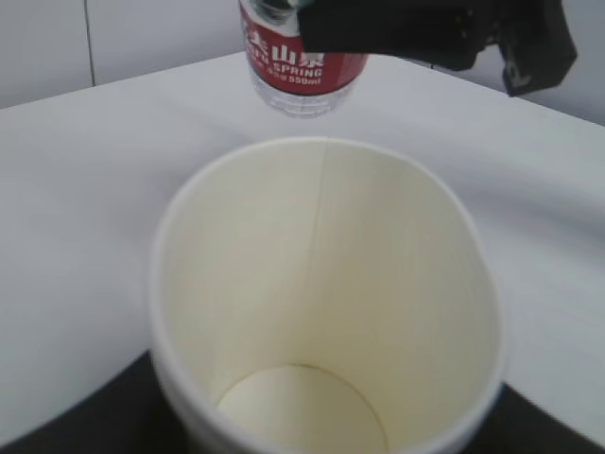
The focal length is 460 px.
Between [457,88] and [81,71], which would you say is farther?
[457,88]

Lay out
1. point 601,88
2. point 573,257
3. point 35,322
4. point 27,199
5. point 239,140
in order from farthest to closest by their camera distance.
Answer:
point 601,88 > point 239,140 > point 573,257 > point 27,199 > point 35,322

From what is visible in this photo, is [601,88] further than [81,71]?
Yes

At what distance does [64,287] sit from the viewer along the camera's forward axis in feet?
0.72

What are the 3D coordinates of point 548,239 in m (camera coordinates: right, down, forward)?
(0.168, 0.019, 0.320)

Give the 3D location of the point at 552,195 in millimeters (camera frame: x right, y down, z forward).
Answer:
(200, -13, 376)

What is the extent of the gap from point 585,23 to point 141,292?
1.749 ft

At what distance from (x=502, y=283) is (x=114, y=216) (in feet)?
0.75

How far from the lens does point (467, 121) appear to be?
1.581ft

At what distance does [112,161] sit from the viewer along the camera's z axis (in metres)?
0.32

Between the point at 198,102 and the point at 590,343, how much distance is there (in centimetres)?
34.0

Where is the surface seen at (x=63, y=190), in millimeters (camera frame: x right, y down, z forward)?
(-143, -13, 281)

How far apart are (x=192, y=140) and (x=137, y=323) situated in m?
0.18

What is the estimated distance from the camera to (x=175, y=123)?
37.6cm

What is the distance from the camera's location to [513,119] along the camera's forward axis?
50.9cm

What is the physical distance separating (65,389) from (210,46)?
1.395ft

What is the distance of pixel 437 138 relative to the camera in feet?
1.43

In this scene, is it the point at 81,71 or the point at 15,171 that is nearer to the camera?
the point at 15,171

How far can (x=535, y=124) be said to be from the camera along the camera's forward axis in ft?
1.66

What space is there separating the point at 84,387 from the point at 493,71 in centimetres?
56.9

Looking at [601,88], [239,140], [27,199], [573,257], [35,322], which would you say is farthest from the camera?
[601,88]

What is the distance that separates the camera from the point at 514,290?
0.27m

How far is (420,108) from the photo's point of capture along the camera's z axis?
0.49 metres
